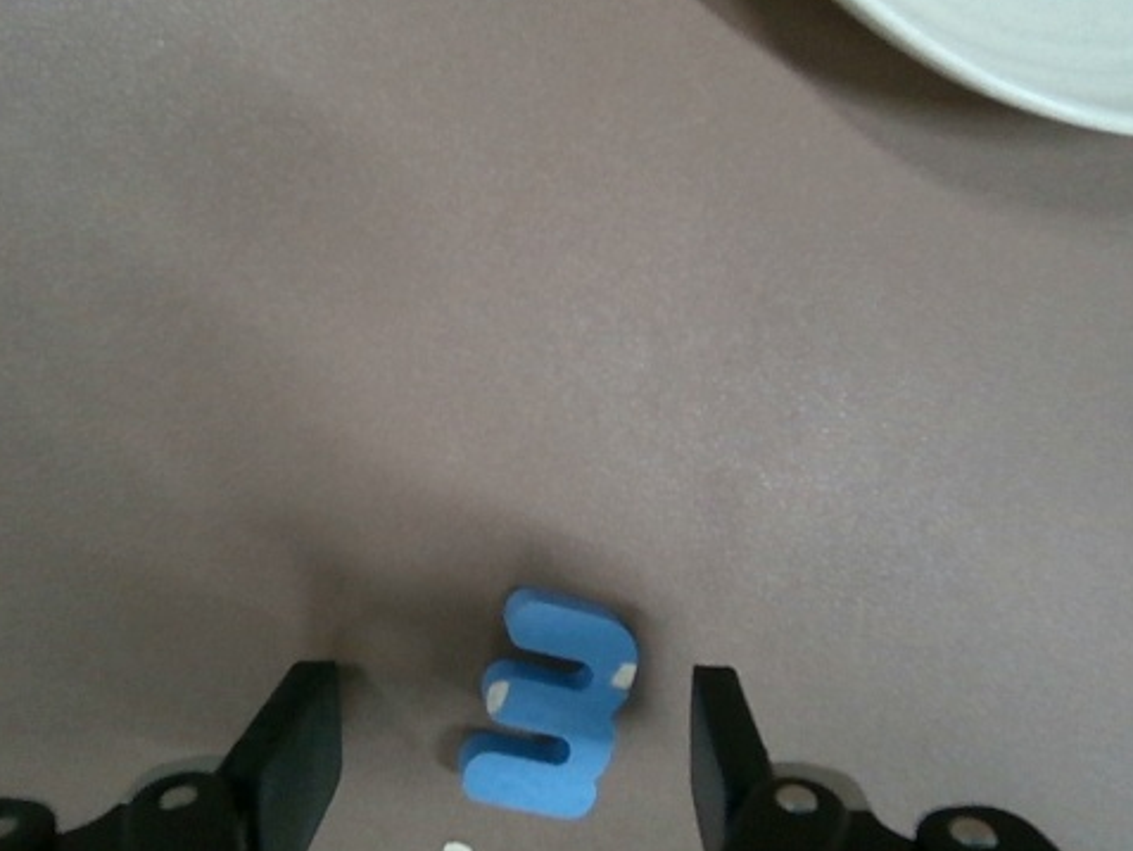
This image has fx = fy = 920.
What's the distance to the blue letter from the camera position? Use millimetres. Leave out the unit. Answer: 155
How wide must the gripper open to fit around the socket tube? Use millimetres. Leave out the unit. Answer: No socket tube in view.
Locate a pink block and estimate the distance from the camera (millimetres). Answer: Pink block not visible.
